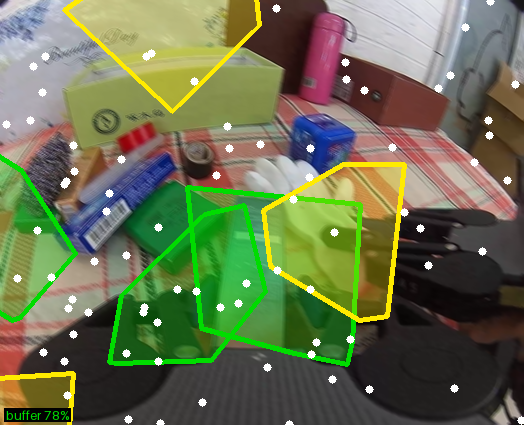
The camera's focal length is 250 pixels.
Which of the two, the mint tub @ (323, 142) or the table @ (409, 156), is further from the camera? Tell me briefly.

The table, I'd say.

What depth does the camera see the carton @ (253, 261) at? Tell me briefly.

Looks like 14.8 centimetres.

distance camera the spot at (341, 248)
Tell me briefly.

I'd say 17.8 centimetres.

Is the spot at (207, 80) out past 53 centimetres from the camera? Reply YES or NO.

NO.

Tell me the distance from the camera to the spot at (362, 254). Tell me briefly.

Its depth is about 15.9 centimetres.

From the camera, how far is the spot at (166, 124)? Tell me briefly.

About 28.6 centimetres from the camera.

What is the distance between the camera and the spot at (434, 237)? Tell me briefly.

I'd estimate 16.0 centimetres.

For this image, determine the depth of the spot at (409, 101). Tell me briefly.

The depth is 41.3 centimetres.

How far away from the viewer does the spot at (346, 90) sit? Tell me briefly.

It's 48.1 centimetres away.

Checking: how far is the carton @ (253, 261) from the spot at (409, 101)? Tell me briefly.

~49.0 centimetres

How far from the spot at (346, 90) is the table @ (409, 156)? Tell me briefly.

Roughly 21.3 centimetres in a straight line.

